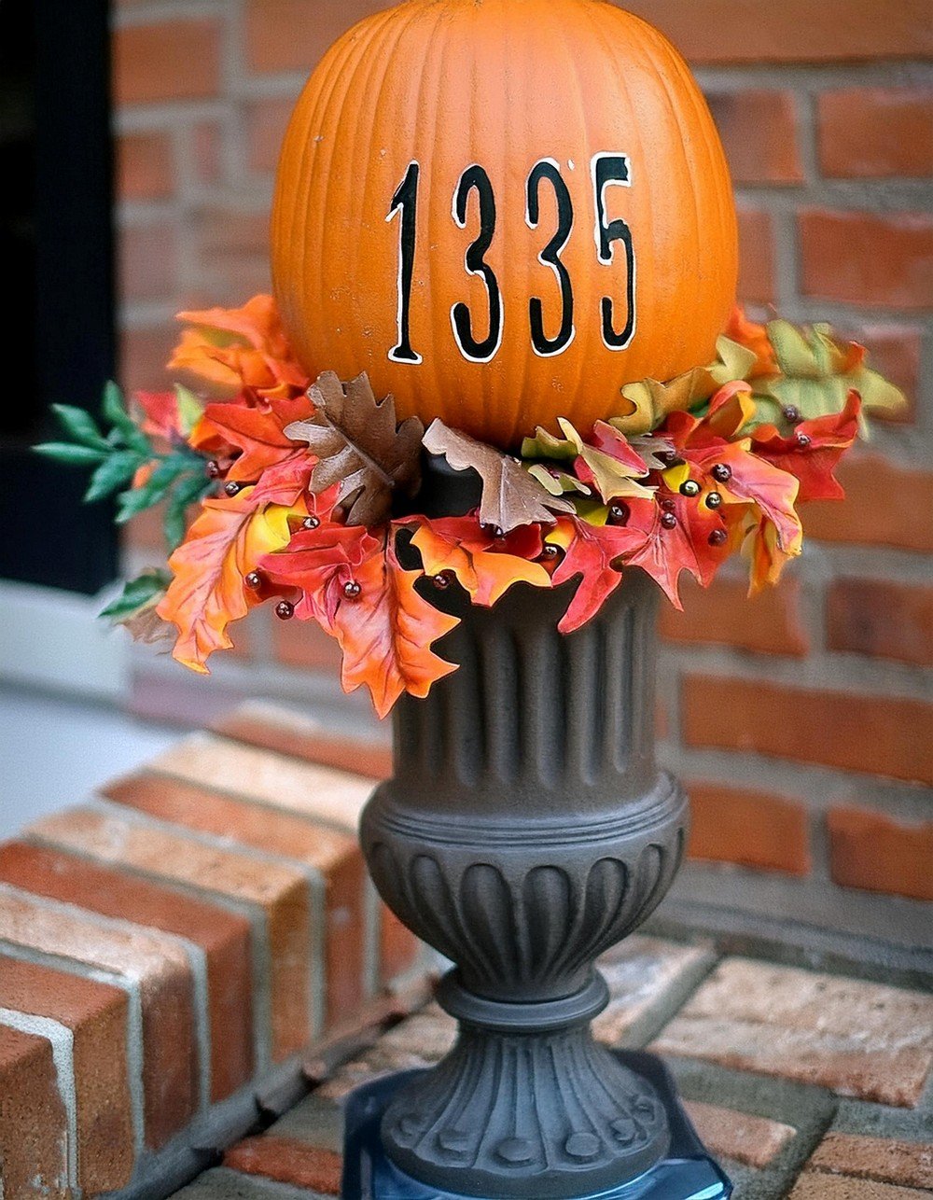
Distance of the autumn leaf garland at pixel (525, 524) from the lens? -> Approximately 44.0 inches.
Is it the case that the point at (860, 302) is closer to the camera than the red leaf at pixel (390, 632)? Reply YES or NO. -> NO.
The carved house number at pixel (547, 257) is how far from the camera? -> Approximately 44.2 inches.
